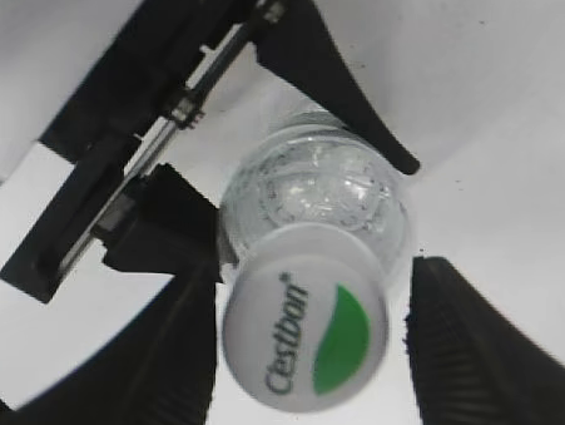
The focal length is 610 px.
In this picture, how far from the camera is point (451, 296)? Roughly is fine. Tell me briefly. -> I'd say 10 centimeters.
What's the depth of the cap at (305, 334) in this frame? Roughly is fine. Tell me briefly. -> Estimated at 11 centimeters.
Estimate the camera's range to point (35, 60). Roughly is fine. Tell me briefly. -> 11 centimeters.
distance camera point (363, 172)
Roughly is fine. Tell me briefly. -> Around 16 centimeters.
Estimate the distance between the camera and point (46, 26). Roughly is fine. Tell me briefly. -> The camera is 11 centimeters from point (46, 26).
